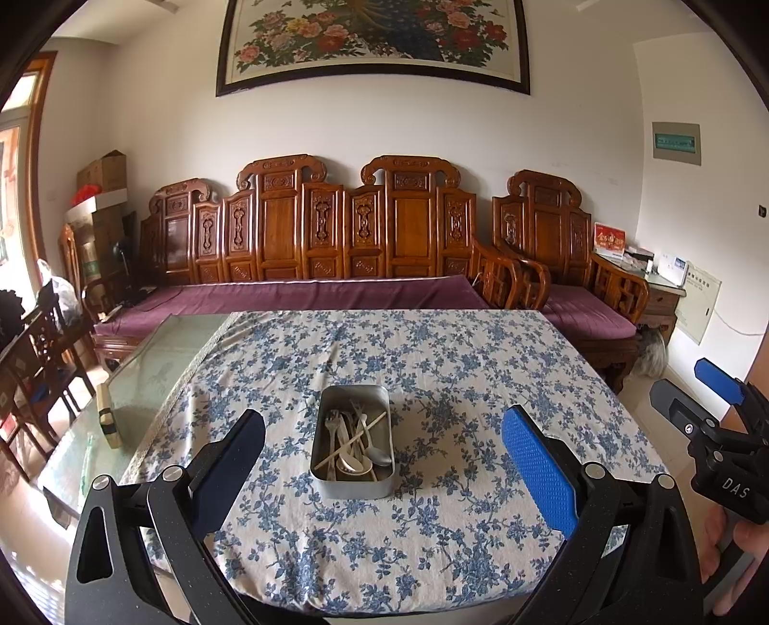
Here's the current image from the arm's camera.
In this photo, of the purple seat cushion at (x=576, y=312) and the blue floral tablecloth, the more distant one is the purple seat cushion.
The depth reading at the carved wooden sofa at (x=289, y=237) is 57.9 inches.
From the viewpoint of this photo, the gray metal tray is 21.7 inches away.
